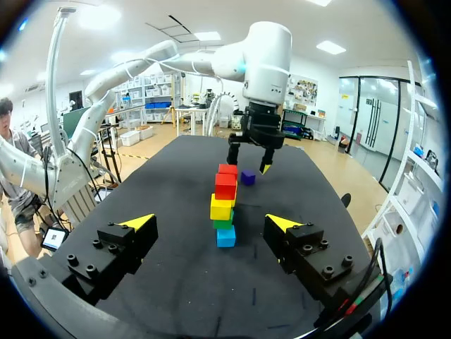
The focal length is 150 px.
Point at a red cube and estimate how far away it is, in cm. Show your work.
Location: (226, 181)
Edge pixels: (225, 174), (225, 199)
Apparent size = 199 − 174 = 25 px
Real size ≈ 3.9 cm
Distance from the camera = focal length × real size ÷ apparent size = 150 × 3.9 ÷ 25 = 23.4 cm
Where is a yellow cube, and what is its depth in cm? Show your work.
Location: (220, 207)
Edge pixels: (210, 206), (231, 209)
Apparent size = √((231 − 210)² + (209 − 206)²) = 21 px
Real size ≈ 3.0 cm
Distance from the camera = focal length × real size ÷ apparent size = 150 × 3.0 ÷ 21 = 21.4 cm
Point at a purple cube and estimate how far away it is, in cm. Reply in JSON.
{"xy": [248, 176], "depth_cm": 40.1}
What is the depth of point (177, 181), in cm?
41.1
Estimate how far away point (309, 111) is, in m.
3.956
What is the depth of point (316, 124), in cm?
404.1
